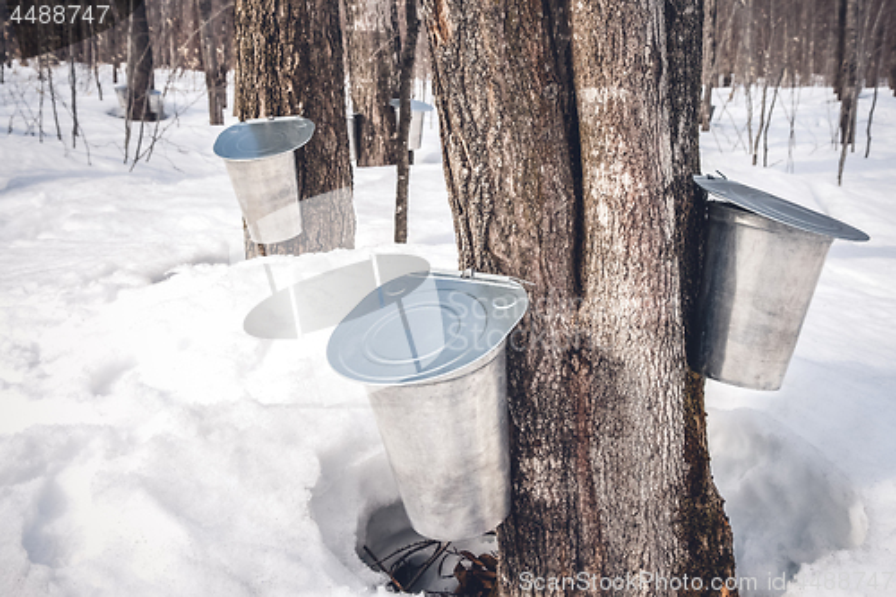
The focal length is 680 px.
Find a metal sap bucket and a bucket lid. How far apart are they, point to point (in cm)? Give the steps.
Metal sap bucket: pixel (438, 391), depth: about 84.2 cm
Bucket lid: pixel (425, 327), depth: about 89.5 cm
Gap in the image plane: about 8.0 cm
Depth gap = 89.5 - 84.2 = 5.3 cm
Total distance = sqrt(gap in the image plane^2 + depth gap^2) = sqrt(8.0^2 + 5.3^2) = 9.6 cm
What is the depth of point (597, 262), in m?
0.94
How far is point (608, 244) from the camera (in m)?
0.93
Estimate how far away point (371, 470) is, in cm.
133.5
